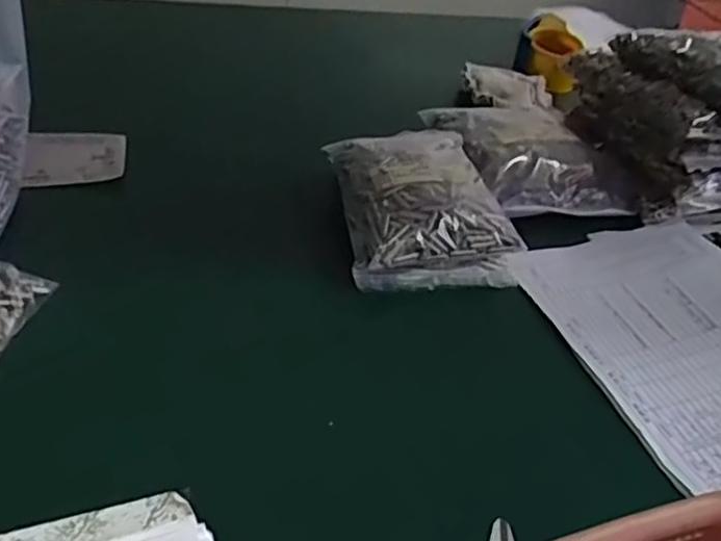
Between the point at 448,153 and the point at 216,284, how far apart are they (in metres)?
0.270

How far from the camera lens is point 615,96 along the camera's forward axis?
0.744 m

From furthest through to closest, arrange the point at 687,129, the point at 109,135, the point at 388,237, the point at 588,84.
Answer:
1. the point at 588,84
2. the point at 109,135
3. the point at 687,129
4. the point at 388,237

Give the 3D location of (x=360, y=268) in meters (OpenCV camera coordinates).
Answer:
(0.000, -0.001, 0.574)

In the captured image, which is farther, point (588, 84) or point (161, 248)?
point (588, 84)

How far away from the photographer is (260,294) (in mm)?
688

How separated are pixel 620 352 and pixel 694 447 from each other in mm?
94

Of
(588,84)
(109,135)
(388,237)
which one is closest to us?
(388,237)

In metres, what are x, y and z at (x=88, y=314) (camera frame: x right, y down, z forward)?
(-0.285, 0.046, 0.714)

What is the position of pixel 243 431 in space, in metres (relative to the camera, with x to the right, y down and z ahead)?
(-0.120, 0.165, 0.700)

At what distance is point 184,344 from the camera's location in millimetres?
710

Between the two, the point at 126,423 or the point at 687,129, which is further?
the point at 126,423

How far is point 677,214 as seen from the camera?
0.687m

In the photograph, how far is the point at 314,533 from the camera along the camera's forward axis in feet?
2.213

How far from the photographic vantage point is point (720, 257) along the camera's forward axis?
2.093 ft

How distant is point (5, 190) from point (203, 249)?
203 millimetres

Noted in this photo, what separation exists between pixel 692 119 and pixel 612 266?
162 mm

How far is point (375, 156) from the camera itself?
0.632m

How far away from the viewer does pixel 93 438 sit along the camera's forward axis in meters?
0.714

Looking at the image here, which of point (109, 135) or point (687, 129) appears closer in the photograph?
point (687, 129)

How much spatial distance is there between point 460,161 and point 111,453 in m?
0.465

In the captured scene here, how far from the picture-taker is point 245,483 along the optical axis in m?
0.696

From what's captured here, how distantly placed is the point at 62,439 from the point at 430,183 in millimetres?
462
